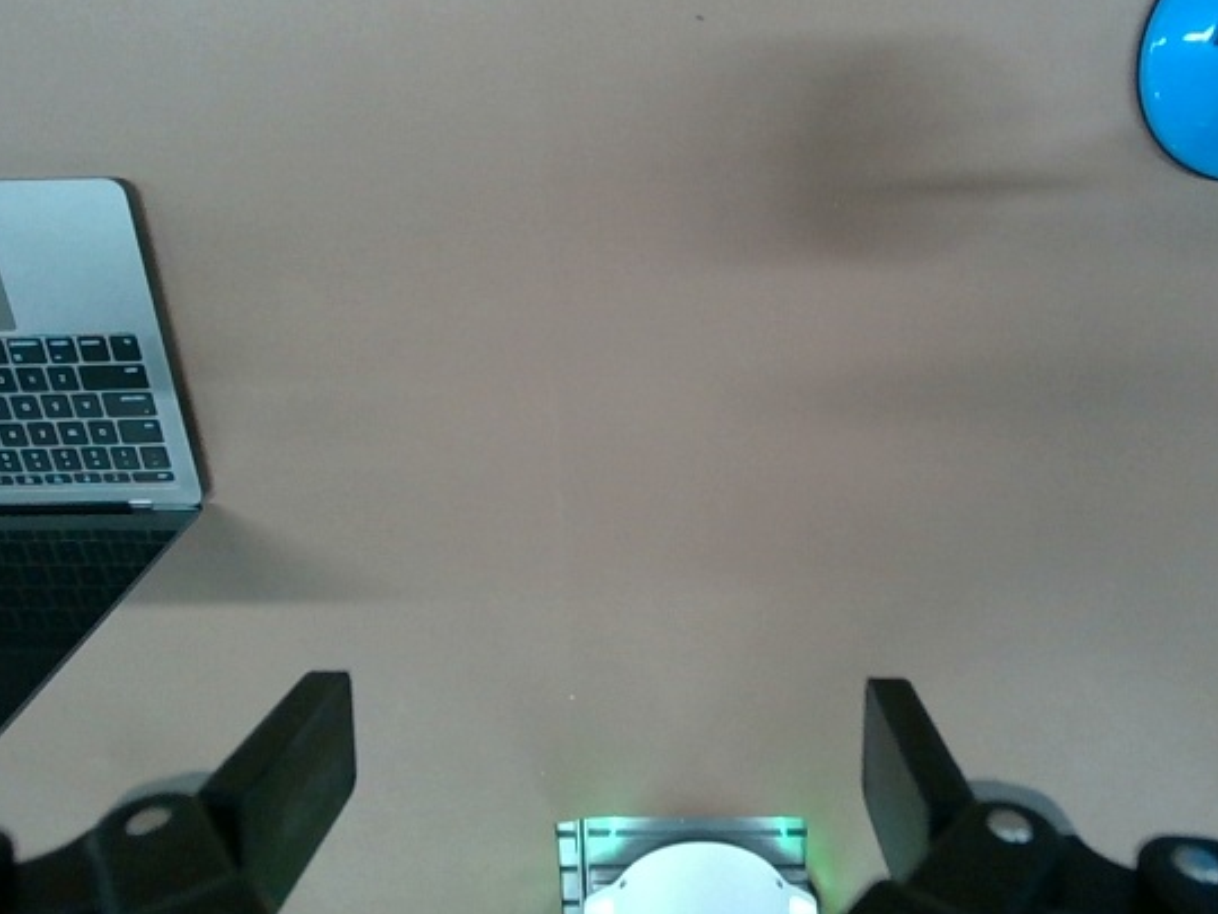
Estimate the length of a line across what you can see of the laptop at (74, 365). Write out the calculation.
Real span ≈ 26.0 cm
Edge pixels: (74, 179), (74, 651)
Span in the image = 651 - 179 = 472 px
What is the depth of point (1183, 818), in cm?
68.6
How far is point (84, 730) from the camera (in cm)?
64.4
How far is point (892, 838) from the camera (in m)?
0.13
